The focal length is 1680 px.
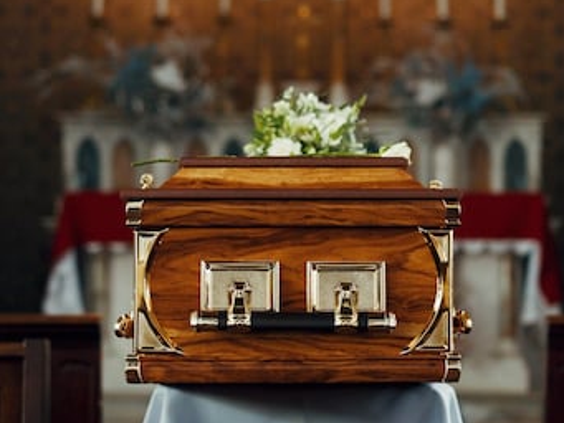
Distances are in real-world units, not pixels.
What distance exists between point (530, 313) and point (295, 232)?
495 cm

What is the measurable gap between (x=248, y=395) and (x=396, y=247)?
0.46 m

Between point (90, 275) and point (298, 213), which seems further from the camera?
point (90, 275)

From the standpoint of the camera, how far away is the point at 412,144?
363 inches

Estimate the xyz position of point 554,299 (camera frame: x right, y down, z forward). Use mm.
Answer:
(1323, 429, 8165)

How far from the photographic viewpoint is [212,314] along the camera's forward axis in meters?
3.44

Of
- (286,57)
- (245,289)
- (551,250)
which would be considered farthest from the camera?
(286,57)

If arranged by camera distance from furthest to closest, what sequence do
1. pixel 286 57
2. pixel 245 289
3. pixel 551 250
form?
1. pixel 286 57
2. pixel 551 250
3. pixel 245 289

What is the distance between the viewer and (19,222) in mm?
10007

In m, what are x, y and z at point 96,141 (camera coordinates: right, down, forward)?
(-1.04, -0.39, 9.41)

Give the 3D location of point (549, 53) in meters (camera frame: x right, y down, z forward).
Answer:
(1.62, -0.95, 10.16)

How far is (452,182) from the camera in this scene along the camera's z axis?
9190 millimetres

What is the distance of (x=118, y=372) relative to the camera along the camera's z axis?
8142mm

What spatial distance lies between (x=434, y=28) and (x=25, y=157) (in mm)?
2564

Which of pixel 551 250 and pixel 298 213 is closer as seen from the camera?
pixel 298 213

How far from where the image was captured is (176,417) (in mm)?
3550

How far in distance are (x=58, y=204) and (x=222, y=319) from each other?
5.97 m

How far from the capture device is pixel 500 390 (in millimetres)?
8054

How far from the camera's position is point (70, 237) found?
832 centimetres

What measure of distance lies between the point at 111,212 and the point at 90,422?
135 inches

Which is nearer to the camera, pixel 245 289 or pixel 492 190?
pixel 245 289

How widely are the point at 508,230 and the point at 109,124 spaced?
2.44 m

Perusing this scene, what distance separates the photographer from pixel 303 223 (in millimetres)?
3499
